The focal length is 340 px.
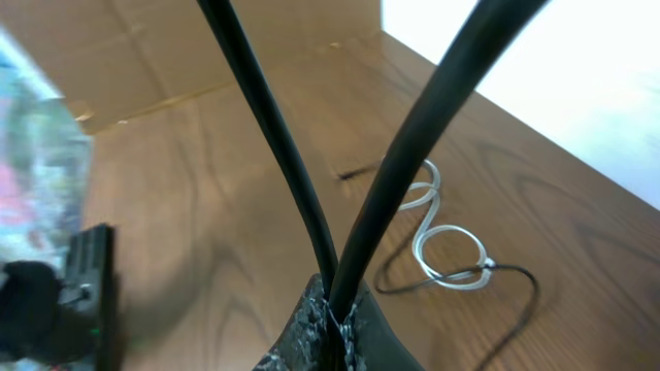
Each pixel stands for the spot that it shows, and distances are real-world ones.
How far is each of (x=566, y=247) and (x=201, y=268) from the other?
50.6 centimetres

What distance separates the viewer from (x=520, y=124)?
59.6cm

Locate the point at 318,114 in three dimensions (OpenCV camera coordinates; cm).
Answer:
(-1.8, -14.6, 70.9)

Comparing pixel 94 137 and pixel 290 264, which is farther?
pixel 94 137

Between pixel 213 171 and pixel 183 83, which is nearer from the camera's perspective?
pixel 213 171

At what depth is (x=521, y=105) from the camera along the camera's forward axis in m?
0.592

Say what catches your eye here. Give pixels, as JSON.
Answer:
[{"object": "cardboard panel", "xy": [206, 41]}]

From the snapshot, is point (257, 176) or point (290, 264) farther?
point (257, 176)

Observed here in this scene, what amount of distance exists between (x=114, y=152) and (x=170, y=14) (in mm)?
327

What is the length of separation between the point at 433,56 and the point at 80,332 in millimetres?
810

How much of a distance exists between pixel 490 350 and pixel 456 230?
16.0 centimetres

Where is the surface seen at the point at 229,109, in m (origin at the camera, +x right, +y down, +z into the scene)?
(-0.227, -0.173, 0.780)

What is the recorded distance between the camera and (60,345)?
0.381 m

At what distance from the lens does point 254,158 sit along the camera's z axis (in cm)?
64.9

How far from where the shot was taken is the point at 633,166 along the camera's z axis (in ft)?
1.495

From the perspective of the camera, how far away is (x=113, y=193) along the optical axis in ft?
2.130

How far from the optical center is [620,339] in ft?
1.164

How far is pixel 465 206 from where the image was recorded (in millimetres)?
498
